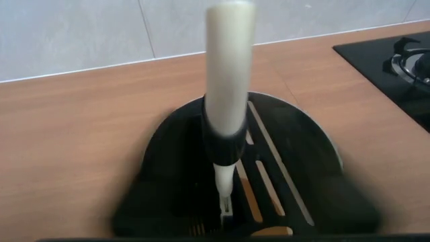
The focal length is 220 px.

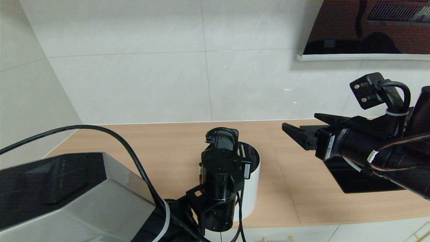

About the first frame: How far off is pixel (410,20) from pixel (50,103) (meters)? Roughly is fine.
1.06
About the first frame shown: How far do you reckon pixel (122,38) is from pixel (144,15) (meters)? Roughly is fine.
0.09
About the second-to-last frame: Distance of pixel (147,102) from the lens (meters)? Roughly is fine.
0.49
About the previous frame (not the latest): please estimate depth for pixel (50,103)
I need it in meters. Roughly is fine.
0.50
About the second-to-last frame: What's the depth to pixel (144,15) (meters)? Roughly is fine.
0.52
